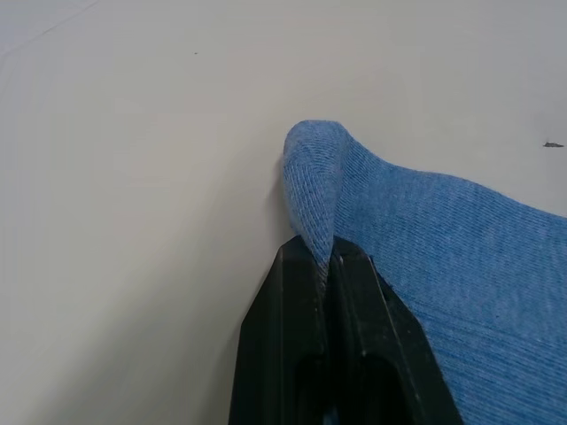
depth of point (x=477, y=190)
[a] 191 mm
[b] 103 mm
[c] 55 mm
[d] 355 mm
b
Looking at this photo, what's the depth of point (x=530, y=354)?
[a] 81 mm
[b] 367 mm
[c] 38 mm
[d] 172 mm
a
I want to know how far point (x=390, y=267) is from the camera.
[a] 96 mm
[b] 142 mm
a
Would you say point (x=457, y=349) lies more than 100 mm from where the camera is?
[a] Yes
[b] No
b
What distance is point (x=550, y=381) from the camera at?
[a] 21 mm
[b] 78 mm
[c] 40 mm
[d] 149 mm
b
